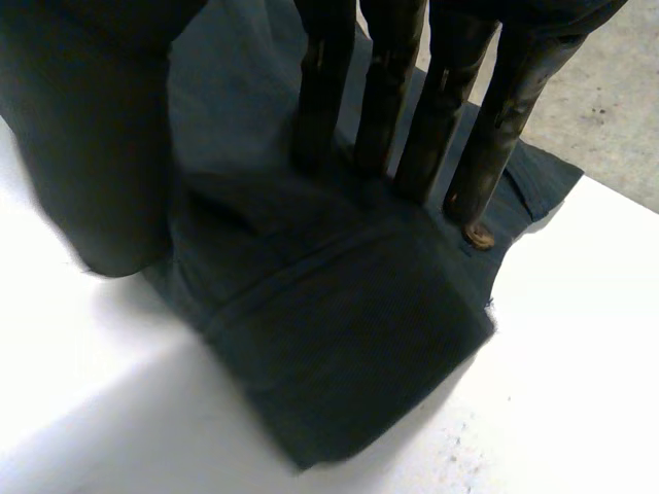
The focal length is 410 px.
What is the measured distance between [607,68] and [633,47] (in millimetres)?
31

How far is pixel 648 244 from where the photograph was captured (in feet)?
1.150

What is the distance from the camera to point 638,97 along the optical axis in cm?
49.9

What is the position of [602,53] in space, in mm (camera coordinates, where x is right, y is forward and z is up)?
(350, 507, 241)

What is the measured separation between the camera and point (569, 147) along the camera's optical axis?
556 mm

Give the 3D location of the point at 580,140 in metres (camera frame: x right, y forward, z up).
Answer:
(0.346, 0.547, 0.141)

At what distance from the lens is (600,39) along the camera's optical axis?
1.657 feet

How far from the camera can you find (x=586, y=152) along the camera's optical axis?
1.793ft

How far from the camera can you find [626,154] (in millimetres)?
521

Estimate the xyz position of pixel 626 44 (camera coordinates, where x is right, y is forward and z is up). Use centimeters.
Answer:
(36.8, 49.3, 24.4)

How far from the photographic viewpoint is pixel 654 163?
19.98 inches

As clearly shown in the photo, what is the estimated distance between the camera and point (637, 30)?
1.586 feet

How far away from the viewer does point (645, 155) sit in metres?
0.511
